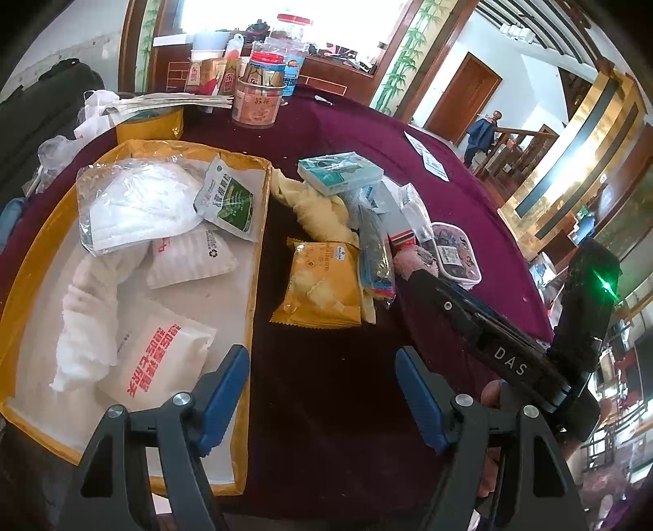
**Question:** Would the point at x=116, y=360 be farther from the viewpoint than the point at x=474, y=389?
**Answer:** No

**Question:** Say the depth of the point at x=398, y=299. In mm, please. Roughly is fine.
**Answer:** 241 mm

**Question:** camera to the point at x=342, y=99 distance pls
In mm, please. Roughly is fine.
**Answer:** 596 mm

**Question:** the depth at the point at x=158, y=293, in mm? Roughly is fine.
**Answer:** 156 mm

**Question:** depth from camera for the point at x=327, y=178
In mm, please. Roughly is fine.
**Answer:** 210 mm

